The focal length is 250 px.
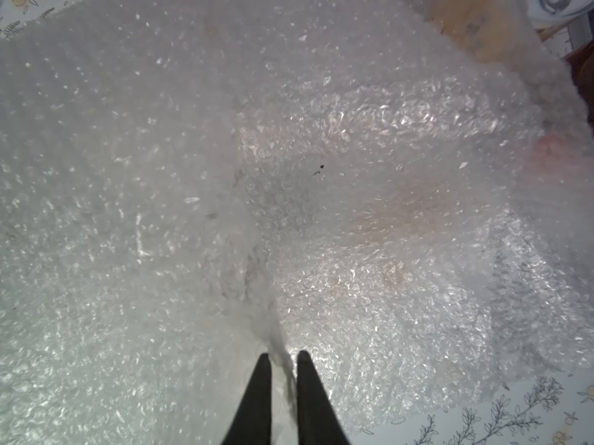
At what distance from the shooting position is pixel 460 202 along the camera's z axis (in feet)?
0.654

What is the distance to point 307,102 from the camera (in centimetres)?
19.4

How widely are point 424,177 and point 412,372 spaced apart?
140mm

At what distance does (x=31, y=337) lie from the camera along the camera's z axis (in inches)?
6.69

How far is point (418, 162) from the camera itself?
19.6 cm

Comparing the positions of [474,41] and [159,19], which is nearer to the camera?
[474,41]

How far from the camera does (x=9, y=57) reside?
0.598 feet

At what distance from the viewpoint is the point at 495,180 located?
0.654 feet

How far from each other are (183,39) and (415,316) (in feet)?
0.883

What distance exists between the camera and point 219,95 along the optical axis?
0.190 m

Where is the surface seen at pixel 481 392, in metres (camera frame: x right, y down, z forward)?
(0.142, 0.123, 0.201)

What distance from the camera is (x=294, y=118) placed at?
19.3 cm

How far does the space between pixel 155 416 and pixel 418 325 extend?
8.22 inches

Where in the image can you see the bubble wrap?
[114,193]

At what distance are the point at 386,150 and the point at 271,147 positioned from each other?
87 mm

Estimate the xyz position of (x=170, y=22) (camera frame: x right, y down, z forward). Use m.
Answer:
(-0.099, -0.146, 0.189)

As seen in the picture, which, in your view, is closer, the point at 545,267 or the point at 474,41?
the point at 474,41
